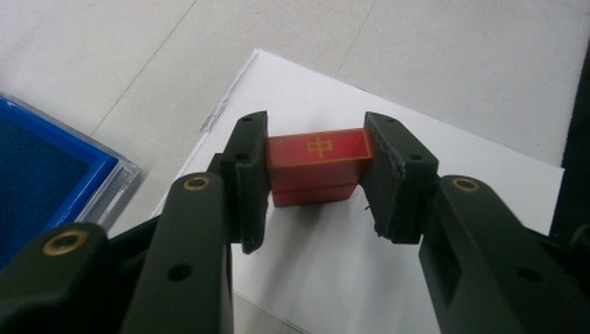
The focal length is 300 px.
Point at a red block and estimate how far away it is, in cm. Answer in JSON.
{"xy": [316, 166], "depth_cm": 9.9}
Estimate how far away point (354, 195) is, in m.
0.130
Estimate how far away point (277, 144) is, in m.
0.100
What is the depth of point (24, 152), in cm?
12.6
